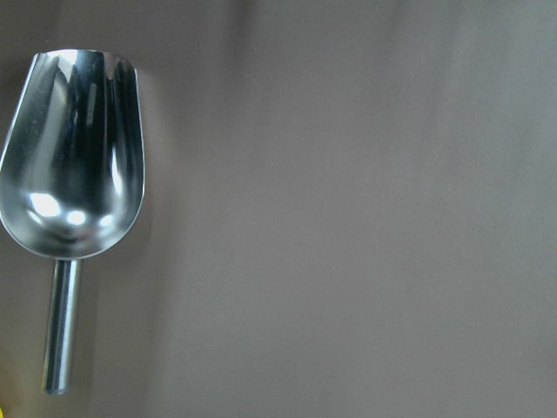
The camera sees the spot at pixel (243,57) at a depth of 30 cm.
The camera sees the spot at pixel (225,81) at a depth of 30 cm.
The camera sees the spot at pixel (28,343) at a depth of 33 cm.
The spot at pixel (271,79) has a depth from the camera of 30 cm.
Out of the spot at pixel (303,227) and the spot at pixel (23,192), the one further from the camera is the spot at pixel (303,227).
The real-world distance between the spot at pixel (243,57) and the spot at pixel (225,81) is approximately 2 cm.
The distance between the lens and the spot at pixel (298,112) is 31 cm.
